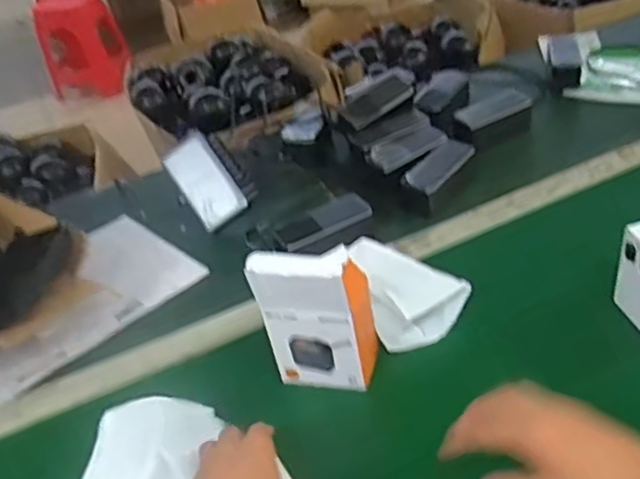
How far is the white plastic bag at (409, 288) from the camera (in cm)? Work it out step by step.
Edge pixels: (347, 249), (466, 303)
Physical size ≈ 15.0 cm
Size in the image = √((466 − 347)² + (303 − 249)²) = 131 px
Focal length ≈ 660 px
Depth = focal length × physical size / size in the image = 660 × 15.0 / 131 = 75.6 cm
